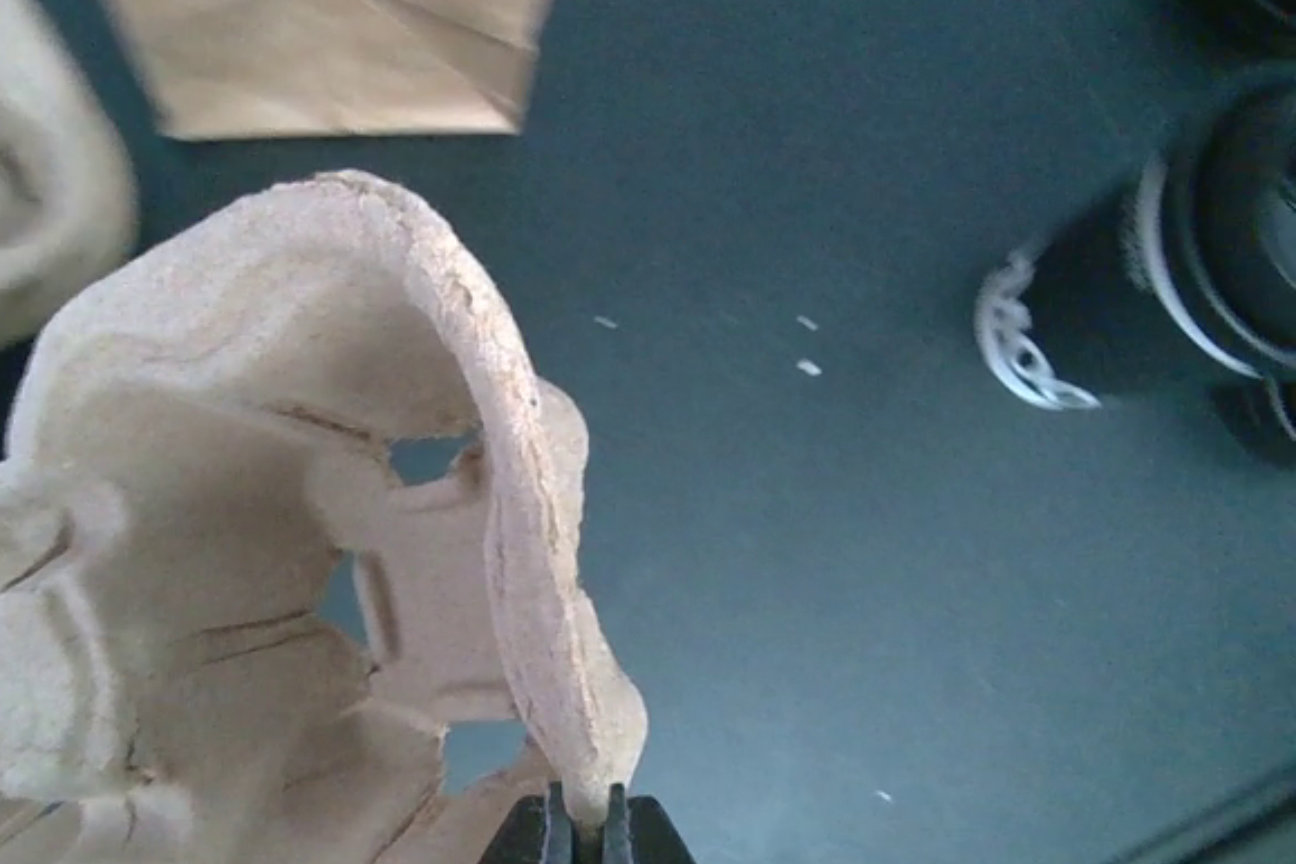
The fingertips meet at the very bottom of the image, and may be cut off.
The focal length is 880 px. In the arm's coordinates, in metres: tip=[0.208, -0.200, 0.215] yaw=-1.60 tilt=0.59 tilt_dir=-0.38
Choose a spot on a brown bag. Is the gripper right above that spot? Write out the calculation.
Brown bag: pixel (238, 66)
Spot straight below the gripper: (454, 691)
Error right in the picture ≈ -0.073 m
Error up in the picture ≈ 0.193 m
Picture right, in the arm's axes = (cos(yaw), sin(yaw)) = (cos(-1.60), sin(-1.60)) = (-0.029, -1.000)
Picture up, in the arm's axes = (-sin(yaw), cos(yaw)) = (1.000, -0.029)
Move = error right * picture right + error up * picture up = -0.073 * (-0.029, -1.000) + 0.193 * (1.000, -0.029) = (0.195, 0.067) m
New position = tip + move = (0.208, -0.200) + (0.195, 0.067) = (0.403, -0.133) m
Distance to move = sqrt(0.195^2 + 0.067^2) = 0.206 m
Lined up (within 0.02 m)? 0.206 >= 0.02, so no
